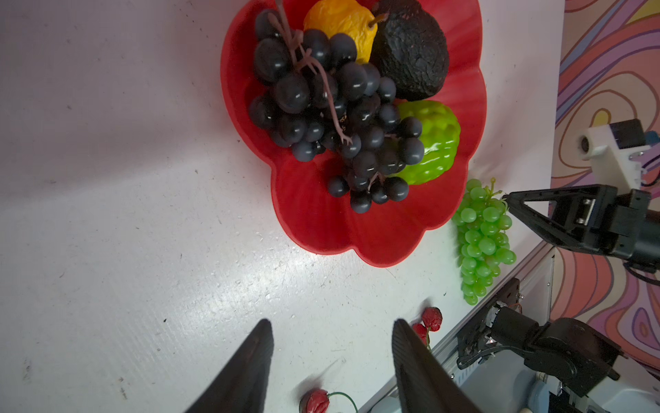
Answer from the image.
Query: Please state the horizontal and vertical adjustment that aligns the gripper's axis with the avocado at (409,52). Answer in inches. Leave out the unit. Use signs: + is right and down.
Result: 2.5, -4.1
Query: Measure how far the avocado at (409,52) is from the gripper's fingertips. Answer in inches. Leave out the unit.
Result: 7.5
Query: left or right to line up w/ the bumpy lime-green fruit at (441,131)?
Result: right
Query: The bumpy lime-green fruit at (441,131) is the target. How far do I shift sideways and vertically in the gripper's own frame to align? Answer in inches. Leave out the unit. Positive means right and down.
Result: 3.5, -2.1
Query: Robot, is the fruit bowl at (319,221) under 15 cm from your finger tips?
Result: yes
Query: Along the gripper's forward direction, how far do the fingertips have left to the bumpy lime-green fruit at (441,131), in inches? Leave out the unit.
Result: 4.9
